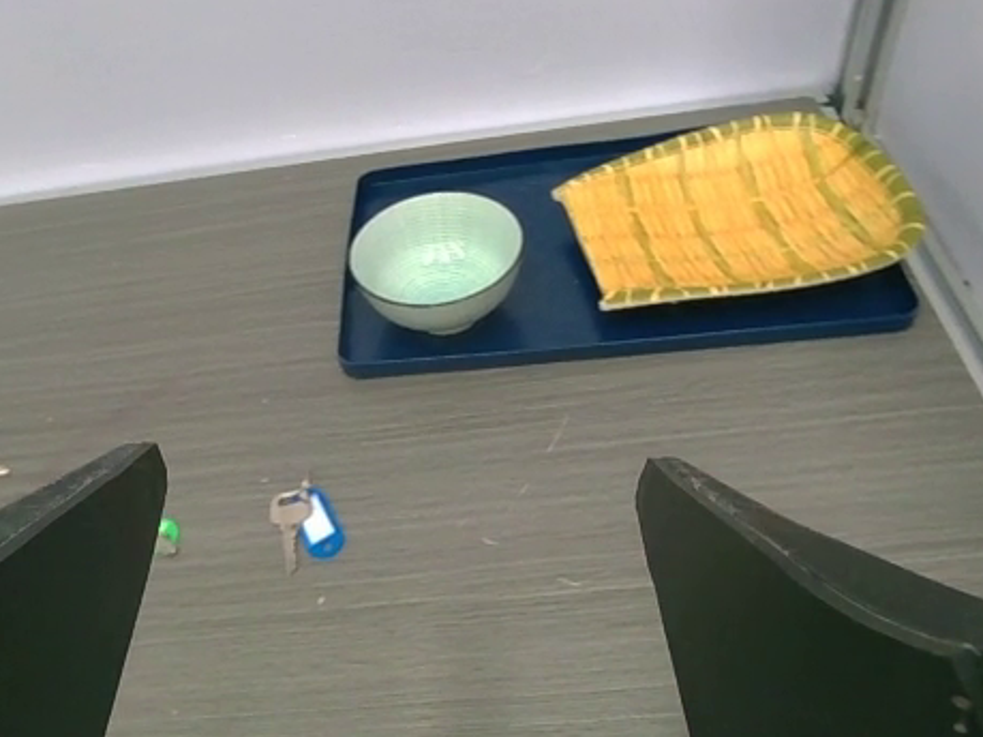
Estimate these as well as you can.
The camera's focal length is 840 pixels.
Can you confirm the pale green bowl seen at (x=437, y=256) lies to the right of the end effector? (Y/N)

Y

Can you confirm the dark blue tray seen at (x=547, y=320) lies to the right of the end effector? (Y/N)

Y

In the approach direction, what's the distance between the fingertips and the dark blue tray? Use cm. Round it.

30 cm

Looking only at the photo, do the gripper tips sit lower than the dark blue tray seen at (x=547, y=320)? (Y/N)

Y

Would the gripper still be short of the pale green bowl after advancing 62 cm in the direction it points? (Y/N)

N

